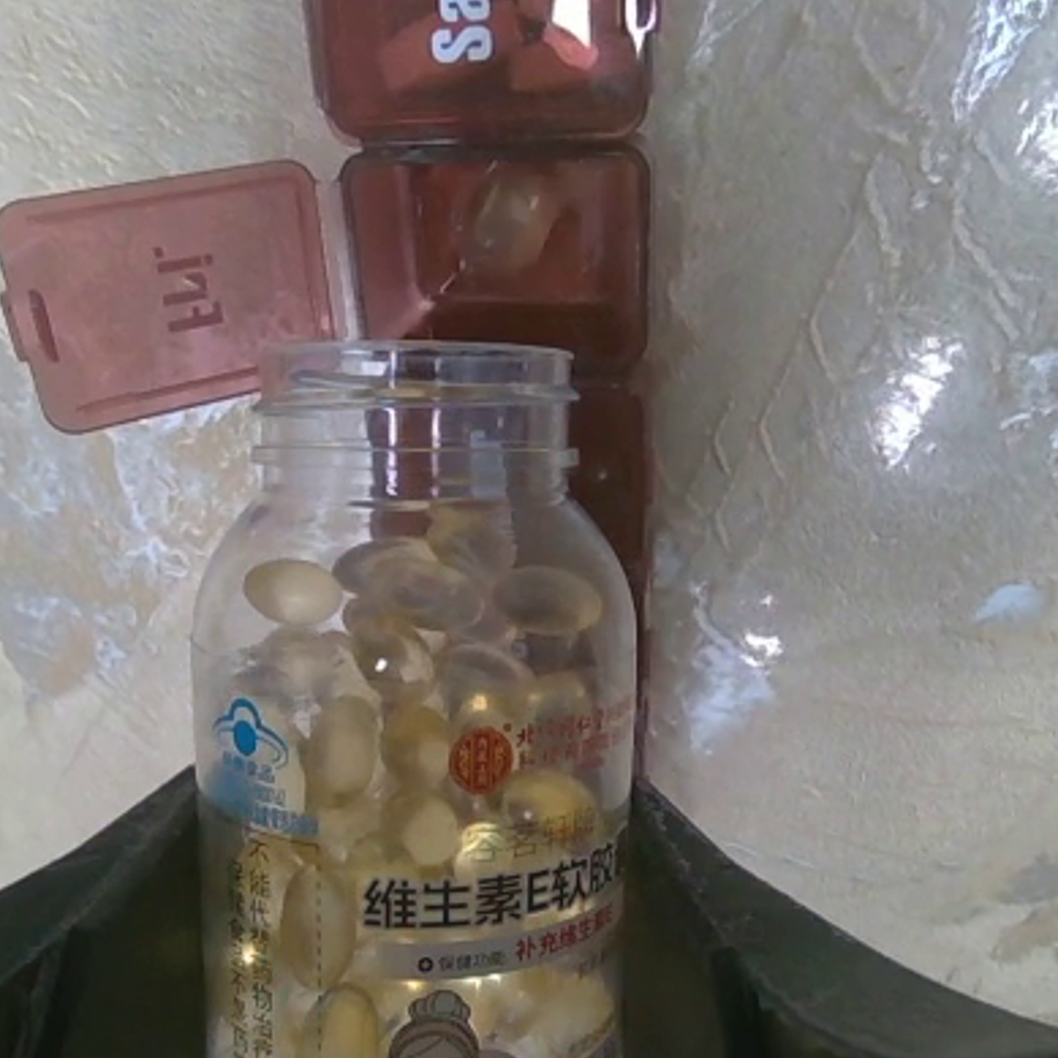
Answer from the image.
Okay, and how long is the lid seen at x=150, y=292? [meters] 0.039
How long would a straight line from the pill bottle seen at x=417, y=640 to the lid seen at x=150, y=292 be? [meters] 0.057
Is the lid seen at x=150, y=292's width under 0.05 meters? Yes or no? yes
As seen in the photo, which lies farther from the camera: the lid seen at x=150, y=292 or the pill bottle seen at x=417, y=640? lid
